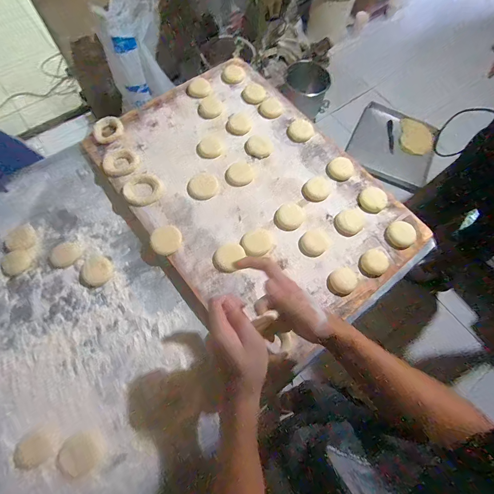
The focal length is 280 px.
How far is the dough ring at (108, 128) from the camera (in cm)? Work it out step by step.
Edges: (92, 130), (123, 130)
Actual size ≈ 6.7 cm
Size in the image = 123 - 92 = 31 px
Distance from the camera = focal length · actual size / size in the image = 280 · 6.7 / 31 = 60.5 cm
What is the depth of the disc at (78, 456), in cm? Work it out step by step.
Edges: (59, 468), (103, 437)
Actual size ≈ 8.0 cm
Size in the image = √((103 - 59)² + (468 - 437)²) = 54 px
Distance from the camera = focal length · actual size / size in the image = 280 · 8.0 / 54 = 41.5 cm
